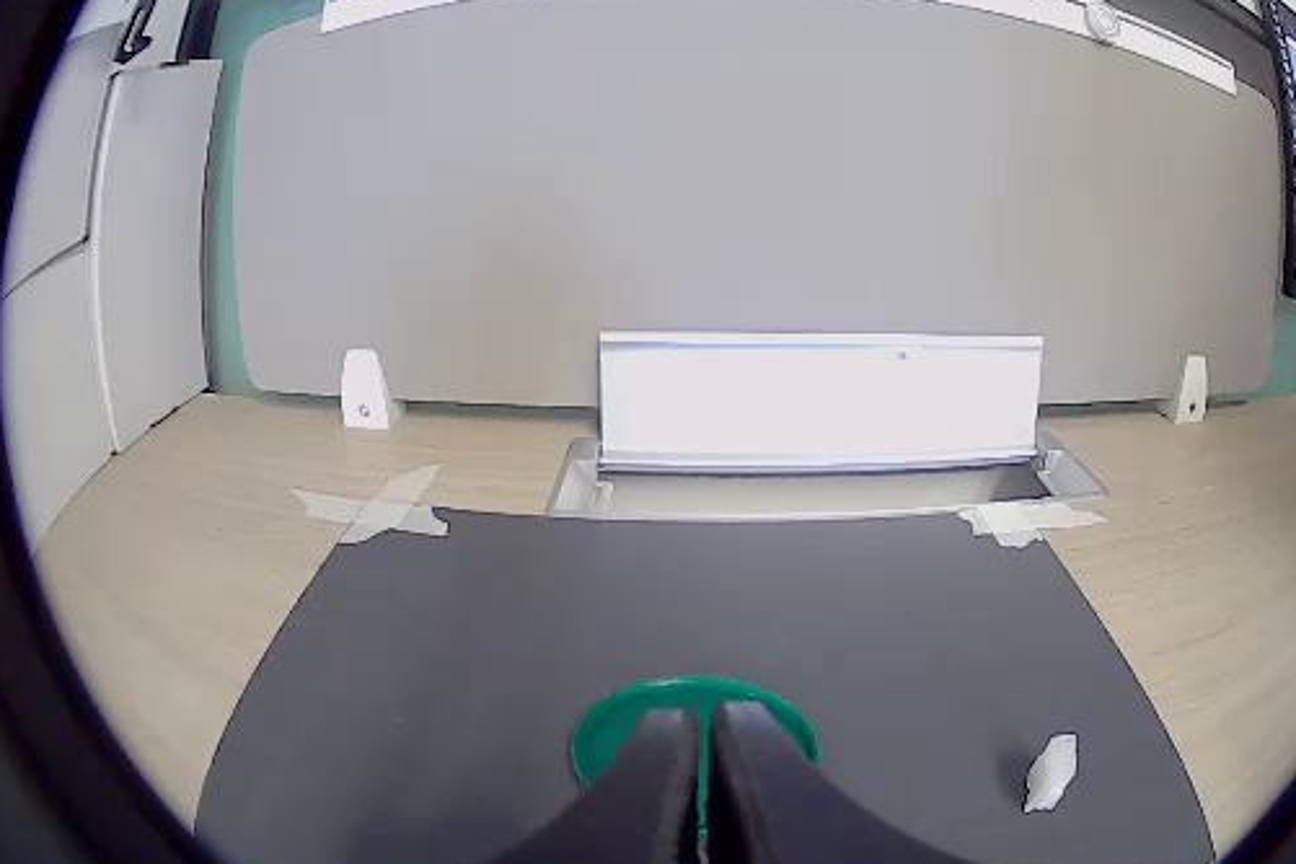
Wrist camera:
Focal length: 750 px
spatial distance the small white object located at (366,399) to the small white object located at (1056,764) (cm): 50.7
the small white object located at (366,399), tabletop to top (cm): 5.0
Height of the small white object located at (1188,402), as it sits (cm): 4.7
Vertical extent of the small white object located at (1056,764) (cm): 2.2
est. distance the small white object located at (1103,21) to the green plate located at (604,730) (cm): 55.6
